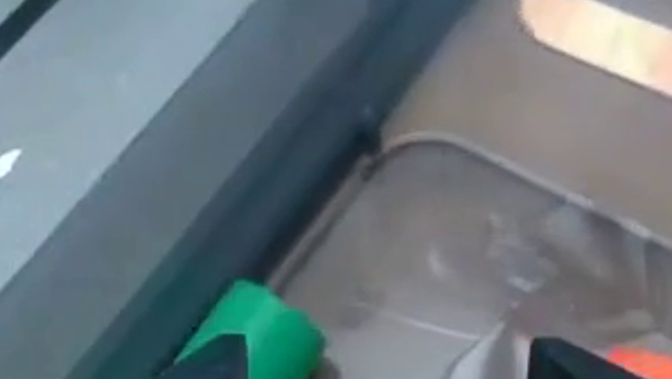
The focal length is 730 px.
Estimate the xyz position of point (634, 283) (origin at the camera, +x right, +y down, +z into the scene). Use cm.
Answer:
(8.1, 2.6, 19.9)

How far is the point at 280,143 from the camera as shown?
0.210m

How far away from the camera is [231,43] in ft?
0.517

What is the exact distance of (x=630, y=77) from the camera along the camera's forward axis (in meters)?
0.232

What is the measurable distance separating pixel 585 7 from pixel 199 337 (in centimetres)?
16.6

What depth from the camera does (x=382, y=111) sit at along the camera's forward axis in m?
0.231

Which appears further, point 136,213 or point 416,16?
point 416,16

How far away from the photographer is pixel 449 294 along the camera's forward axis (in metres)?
0.204

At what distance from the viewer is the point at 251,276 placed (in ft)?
0.672

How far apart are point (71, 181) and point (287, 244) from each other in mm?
1199

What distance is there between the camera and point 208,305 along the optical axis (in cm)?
19.1

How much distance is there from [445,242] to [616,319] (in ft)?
0.167

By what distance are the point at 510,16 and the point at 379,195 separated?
0.080 metres

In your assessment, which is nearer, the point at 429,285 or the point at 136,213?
the point at 136,213

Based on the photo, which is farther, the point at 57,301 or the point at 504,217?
the point at 504,217

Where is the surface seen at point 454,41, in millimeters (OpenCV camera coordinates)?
(39, -48, 247)

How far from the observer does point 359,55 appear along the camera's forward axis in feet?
0.722

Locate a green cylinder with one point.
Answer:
[253,364]
